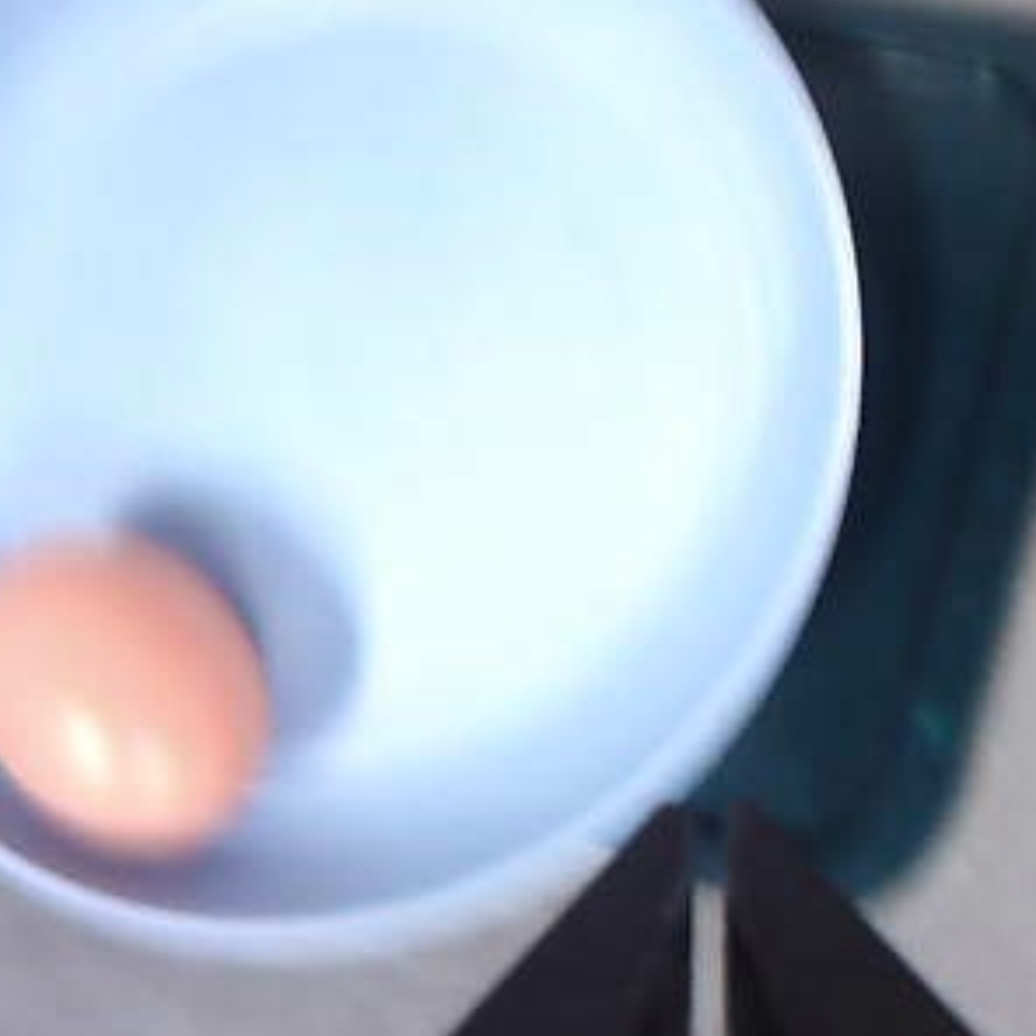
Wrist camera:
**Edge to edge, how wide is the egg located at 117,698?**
about 44 millimetres

